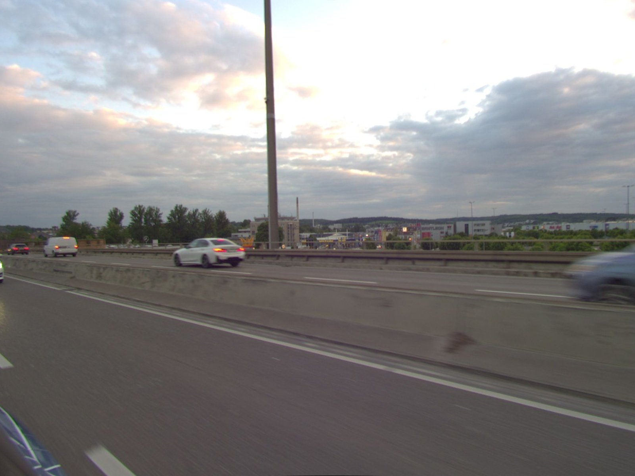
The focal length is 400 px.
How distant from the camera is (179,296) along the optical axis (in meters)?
9.98

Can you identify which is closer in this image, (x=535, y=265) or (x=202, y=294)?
(x=202, y=294)

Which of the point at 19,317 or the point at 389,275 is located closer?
the point at 19,317

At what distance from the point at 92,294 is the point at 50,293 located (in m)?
1.53

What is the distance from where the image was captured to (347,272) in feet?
53.3

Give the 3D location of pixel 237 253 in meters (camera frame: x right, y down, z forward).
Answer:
(-3.58, 0.67, 18.04)

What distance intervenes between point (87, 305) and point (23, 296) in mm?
3524

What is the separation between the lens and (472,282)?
11542 millimetres

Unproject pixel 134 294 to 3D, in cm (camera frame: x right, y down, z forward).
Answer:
(-502, 150, 1113)

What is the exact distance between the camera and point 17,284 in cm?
1553

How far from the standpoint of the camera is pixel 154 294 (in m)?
10.6

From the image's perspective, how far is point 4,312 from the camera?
905cm

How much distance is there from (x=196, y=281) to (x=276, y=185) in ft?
69.6

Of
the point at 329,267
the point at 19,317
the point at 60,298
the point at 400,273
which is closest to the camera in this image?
the point at 19,317

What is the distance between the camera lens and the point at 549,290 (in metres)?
9.10

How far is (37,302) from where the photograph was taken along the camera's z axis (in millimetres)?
10352

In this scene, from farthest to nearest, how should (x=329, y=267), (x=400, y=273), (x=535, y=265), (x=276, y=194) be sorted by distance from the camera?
(x=276, y=194)
(x=329, y=267)
(x=400, y=273)
(x=535, y=265)

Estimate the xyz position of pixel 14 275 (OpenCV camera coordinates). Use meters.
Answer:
(-15.03, 1.78, 20.38)

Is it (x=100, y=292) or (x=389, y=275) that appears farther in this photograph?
(x=389, y=275)

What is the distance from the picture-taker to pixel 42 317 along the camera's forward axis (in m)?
8.26

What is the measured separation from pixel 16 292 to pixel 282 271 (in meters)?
9.01

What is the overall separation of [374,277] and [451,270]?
119 inches

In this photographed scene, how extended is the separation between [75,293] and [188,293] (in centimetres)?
504
